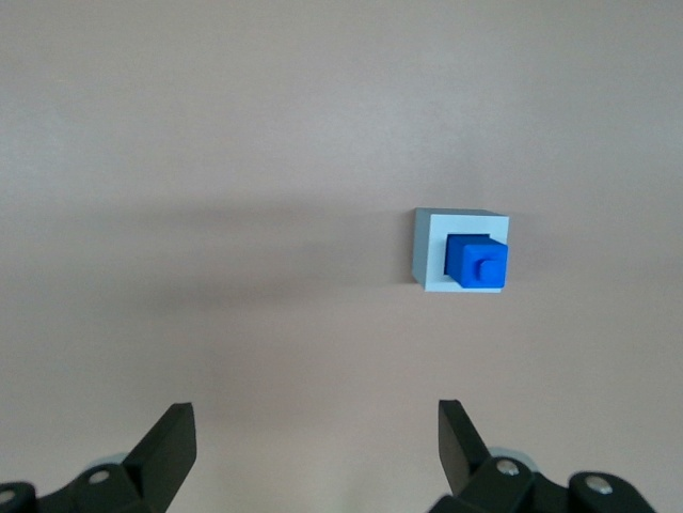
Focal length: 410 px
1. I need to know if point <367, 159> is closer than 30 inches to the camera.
yes
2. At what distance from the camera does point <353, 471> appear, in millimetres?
Looks like 620 millimetres.
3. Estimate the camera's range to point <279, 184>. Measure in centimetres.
That's 52.7 centimetres.
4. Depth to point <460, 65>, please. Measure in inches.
Close to 20.0 inches.
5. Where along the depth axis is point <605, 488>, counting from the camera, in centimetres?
Somewhere near 8.8 centimetres.
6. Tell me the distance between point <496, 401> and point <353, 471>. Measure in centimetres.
Estimated: 24.0 centimetres.
